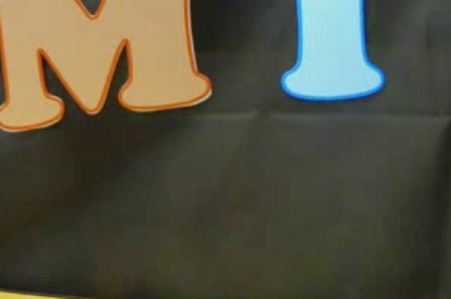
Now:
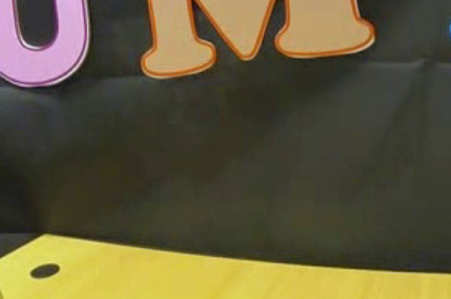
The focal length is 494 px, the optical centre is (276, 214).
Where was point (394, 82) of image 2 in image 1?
[230, 132]
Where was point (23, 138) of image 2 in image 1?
out of view
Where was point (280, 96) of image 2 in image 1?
[125, 146]
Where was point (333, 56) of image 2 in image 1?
[172, 109]
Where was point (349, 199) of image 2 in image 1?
[190, 242]
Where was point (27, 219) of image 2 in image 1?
out of view
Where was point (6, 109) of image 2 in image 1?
out of view
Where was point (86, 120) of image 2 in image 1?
out of view
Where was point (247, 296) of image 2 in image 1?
out of view
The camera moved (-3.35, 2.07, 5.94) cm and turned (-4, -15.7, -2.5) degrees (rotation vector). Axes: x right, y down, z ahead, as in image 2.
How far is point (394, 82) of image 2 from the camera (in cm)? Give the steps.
In image 1: (230, 132)
Lens distortion: too large to triangulate
Estimated depth ≈ 67.6 cm
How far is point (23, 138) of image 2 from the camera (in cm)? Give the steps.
In image 1: out of view, so can't triangulate
Estimated depth ≈ 83.8 cm
